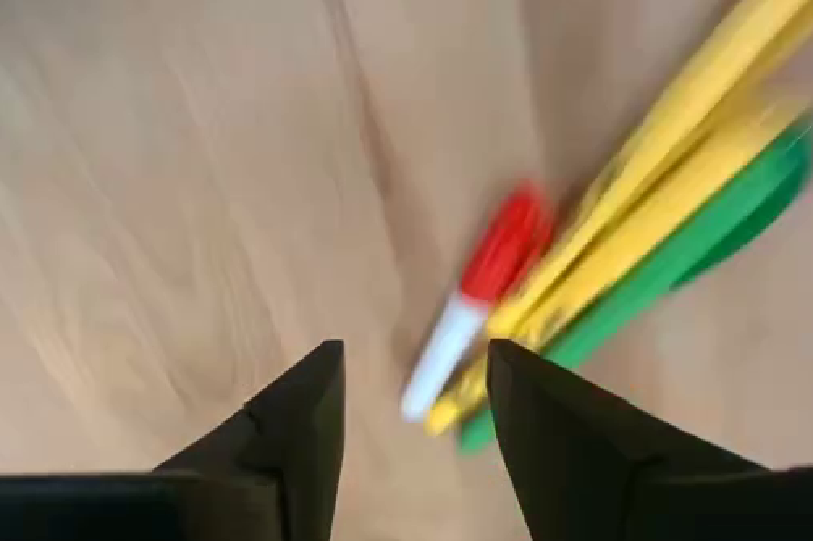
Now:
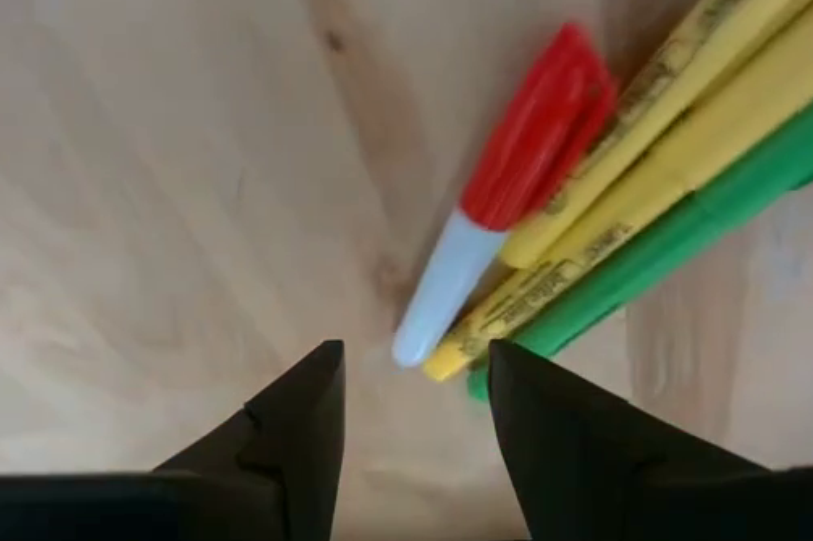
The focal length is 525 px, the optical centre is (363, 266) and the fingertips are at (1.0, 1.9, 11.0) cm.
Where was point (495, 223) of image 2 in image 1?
[483, 295]
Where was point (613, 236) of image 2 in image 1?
[557, 317]
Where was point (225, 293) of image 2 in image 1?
[277, 350]
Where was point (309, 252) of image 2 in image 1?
[345, 321]
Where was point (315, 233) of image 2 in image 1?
[352, 307]
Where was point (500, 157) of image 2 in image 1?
[487, 254]
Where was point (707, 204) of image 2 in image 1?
[619, 296]
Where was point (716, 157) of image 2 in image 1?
[617, 268]
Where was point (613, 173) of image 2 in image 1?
[557, 272]
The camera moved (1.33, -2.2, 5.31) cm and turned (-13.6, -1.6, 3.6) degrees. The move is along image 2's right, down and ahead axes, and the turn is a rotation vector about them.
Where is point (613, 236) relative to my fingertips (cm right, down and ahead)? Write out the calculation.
In image 1: (557, 317)
Lens distortion: small
Without the rotation = (557, 317) rotated by (13.6, 1.6, -3.6) degrees = (574, 179)
Shift in y = 179 − 236 = -57 px
Pixels from centre = 179 − 266 = -87 px
Depth = (focal length × move down − pixels from centre × move ahead) / shift = (525 × (-2.2) − (-87) × 5.31) / (-57) = (-1155 − (-461.97)) / (-57) = -693.03 / (-57) = 12.2 cm
Right of the camera = (x − centre x) × depth / focal length = (613 − 363) × 12.2 / 525 = 5.8 cm
Down from the camera = (y − centre y) × depth / focal length = (236 − 266) × 12.2 / 525 = -0.7 cm
Offset = (right, down, depth) − fingertips = (5.8, -0.7, 12.2) − (1.0, 1.9, 11.0) = (4.8, -2.6, 1.2) cm
Between the fingers? no
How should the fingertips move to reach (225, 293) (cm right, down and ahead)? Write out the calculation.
In image 1: (277, 350)
Lens distortion: small
Without the rotation = (277, 350) rotated by (13.6, 1.6, -3.6) degrees = (294, 229)
Shift in x = 294 − 225 = 69 px
Pixels from centre = 294 − 363 = -69 px
Depth = (focal length × move right − pixels from centre × move ahead) / shift = (525 × 1.33 − (-69) × 5.31) / 69 = (698.25 − (-366.39)) / 69 = 1064.64 / 69 = 15.4 cm
Right of the camera = (x − centre x) × depth / focal length = (225 − 363) × 15.4 / 525 = -4.0 cm
Down from the camera = (y − centre y) × depth / focal length = (293 − 266) × 15.4 / 525 = 0.8 cm
Offset = (right, down, depth) − fingertips = (-4.0, 0.8, 15.4) − (1.0, 1.9, 11.0) = (-5.0, -1.1, 4.4) cm
Between the fingers? no
